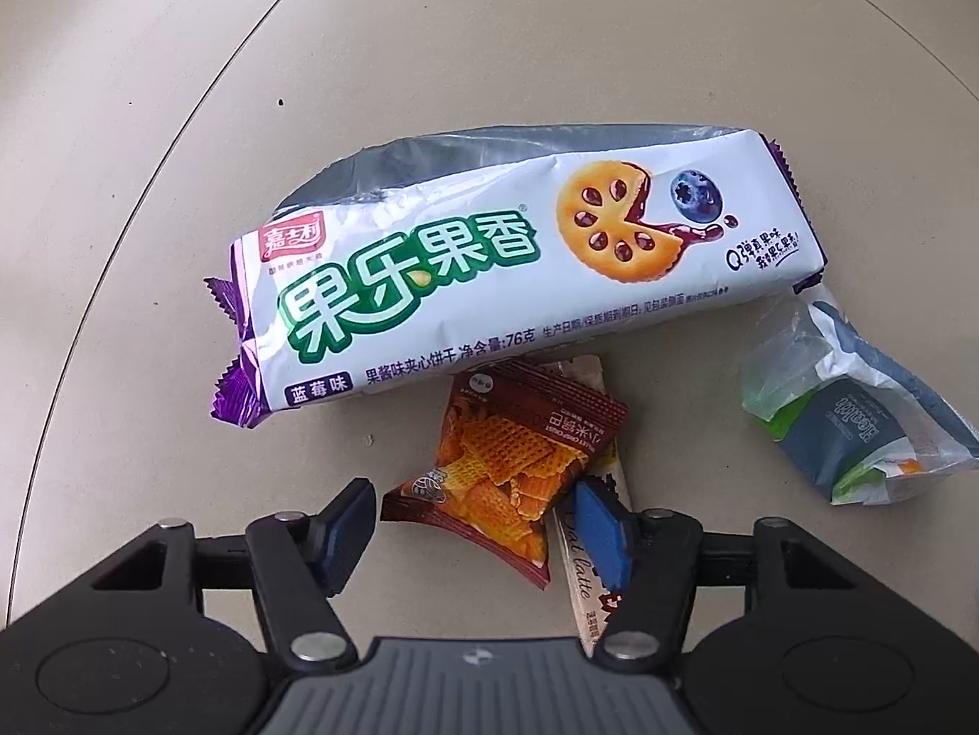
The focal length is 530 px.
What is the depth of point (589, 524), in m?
0.12
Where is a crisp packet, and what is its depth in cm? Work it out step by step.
Position in the image: (522, 429)
Opposite edges: (466, 538), (544, 370)
Size in pixels = sqrt((544 - 466)^2 + (538 - 370)^2) = 185 px
Real size ≈ 5.6 cm
Distance = focal length * real size / size in pixels = 530 * 5.6 / 185 = 16.0 cm
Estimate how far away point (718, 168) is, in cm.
13.9
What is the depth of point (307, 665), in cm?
5.4
